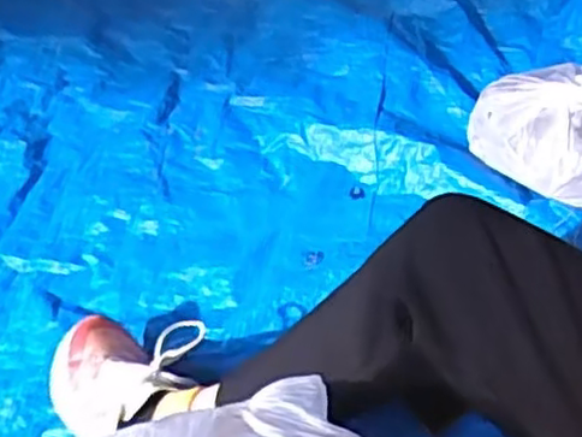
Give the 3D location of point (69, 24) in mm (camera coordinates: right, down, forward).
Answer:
(-317, -297, 1297)

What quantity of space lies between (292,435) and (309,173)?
2.073 feet

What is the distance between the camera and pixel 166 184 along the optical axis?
3.668 feet

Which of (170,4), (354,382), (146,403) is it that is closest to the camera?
(354,382)

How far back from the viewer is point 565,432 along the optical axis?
19.90 inches

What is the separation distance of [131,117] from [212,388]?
0.52 m

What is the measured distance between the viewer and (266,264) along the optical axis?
1.02m

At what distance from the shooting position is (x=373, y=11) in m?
1.23

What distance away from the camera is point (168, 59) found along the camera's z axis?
126.2 cm

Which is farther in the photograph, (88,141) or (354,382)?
(88,141)

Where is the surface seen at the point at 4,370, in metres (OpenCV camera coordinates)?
(-0.292, 0.158, 0.992)

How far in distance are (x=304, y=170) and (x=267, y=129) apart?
89 mm

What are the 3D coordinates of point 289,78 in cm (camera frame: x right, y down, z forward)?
(0.3, -20.7, 119.2)

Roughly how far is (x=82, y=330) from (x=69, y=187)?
28.2 centimetres

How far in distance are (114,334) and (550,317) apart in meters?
0.52

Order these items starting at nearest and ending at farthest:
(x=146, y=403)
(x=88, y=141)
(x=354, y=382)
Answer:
(x=354, y=382) → (x=146, y=403) → (x=88, y=141)

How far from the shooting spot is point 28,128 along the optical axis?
1.20 meters

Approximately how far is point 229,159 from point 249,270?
18.7 centimetres

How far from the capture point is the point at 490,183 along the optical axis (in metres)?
1.00

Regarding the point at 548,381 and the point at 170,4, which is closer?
the point at 548,381

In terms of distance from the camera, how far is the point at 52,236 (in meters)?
1.09

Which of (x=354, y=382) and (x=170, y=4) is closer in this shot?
(x=354, y=382)

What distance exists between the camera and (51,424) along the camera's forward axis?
946 millimetres
